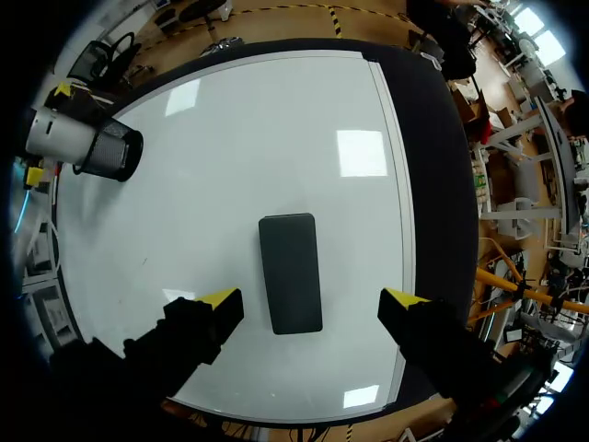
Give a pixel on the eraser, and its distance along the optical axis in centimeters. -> column 291, row 273, 15.9 cm
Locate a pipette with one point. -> I can't spot any pipette.
